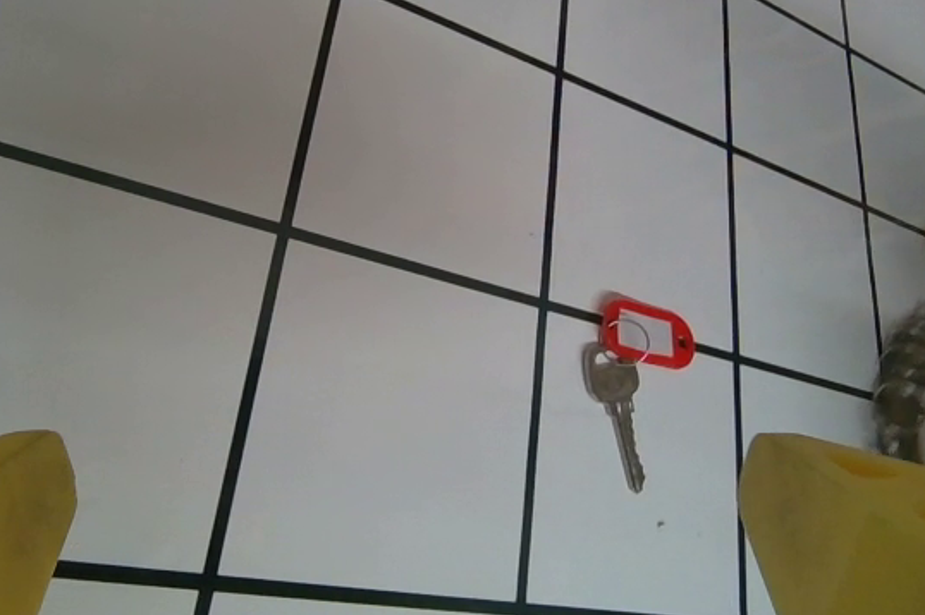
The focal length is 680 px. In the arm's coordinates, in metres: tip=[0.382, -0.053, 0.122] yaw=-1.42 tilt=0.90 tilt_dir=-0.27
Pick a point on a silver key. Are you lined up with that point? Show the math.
Silver key: pixel (612, 380)
Going straight down, the gripper lands at: (223, 459)
Offset right in the picture ≈ 0.142 m
Offset up in the picture ≈ 0.027 m
Picture right, in the arm's axes = (cos(yaw), sin(yaw)) = (cos(-1.42), sin(-1.42)) = (0.150, -0.989)
Picture up, in the arm's axes = (-sin(yaw), cos(yaw)) = (0.989, 0.150)
Move = offset right × picture right + offset up × picture up = 0.142 × (0.150, -0.989) + 0.027 × (0.989, 0.150) = (0.048, -0.136) m
Goal = tip + move = (0.382, -0.053) + (0.048, -0.136) = (0.430, -0.189) m
Length of the move = √(0.048² + (-0.136)²) = 0.144 m
Lined up (within 0.02 m)? 0.144 ≥ 0.02, so no
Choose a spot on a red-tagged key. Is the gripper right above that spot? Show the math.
Red-tagged key: pixel (647, 334)
Going straight down, the gripper lands at: (223, 459)
Offset right in the picture ≈ 0.154 m
Offset up in the picture ≈ 0.044 m
Picture right, in the arm's axes = (cos(yaw), sin(yaw)) = (cos(-1.42), sin(-1.42)) = (0.150, -0.989)
Picture up, in the arm's axes = (-sin(yaw), cos(yaw)) = (0.989, 0.150)
Move = offset right × picture right + offset up × picture up = 0.154 × (0.150, -0.989) + 0.044 × (0.989, 0.150) = (0.067, -0.146) m
Goal = tip + move = (0.382, -0.053) + (0.067, -0.146) = (0.449, -0.199) m
Length of the move = √(0.067² + (-0.146)²) = 0.161 m
Lined up (within 0.02 m)? 0.161 ≥ 0.02, so no
